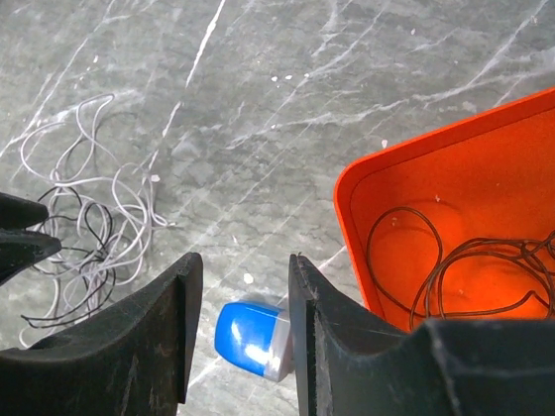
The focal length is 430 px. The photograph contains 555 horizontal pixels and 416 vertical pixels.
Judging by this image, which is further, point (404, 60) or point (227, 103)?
point (227, 103)

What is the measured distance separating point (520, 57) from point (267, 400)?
271mm

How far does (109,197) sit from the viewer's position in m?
0.355

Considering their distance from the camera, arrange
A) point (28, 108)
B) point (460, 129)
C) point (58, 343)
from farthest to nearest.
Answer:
point (28, 108) → point (460, 129) → point (58, 343)

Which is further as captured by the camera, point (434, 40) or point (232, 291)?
point (232, 291)

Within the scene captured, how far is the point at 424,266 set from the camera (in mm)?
265

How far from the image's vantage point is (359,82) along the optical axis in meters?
0.292

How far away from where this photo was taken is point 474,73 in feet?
0.880

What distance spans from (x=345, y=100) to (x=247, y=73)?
0.079m

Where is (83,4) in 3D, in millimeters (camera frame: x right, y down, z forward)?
(-177, -186, 384)

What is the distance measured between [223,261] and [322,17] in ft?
0.619

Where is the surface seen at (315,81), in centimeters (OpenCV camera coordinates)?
(2.6, -8.8, 30.2)

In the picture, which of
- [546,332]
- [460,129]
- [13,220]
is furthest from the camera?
[13,220]

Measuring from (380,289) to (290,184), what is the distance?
92 millimetres

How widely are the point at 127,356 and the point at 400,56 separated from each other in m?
0.271

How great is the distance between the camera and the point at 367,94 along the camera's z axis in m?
0.289

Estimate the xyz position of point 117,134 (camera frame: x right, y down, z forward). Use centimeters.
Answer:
(-13.6, -6.2, 35.8)

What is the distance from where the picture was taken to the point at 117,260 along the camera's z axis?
0.347 metres

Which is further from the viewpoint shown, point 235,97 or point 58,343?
point 235,97

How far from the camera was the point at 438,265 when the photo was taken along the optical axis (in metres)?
0.253

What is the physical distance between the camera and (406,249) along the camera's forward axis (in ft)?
0.884

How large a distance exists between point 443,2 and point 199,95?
18.1 centimetres

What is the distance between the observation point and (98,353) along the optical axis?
0.059 metres
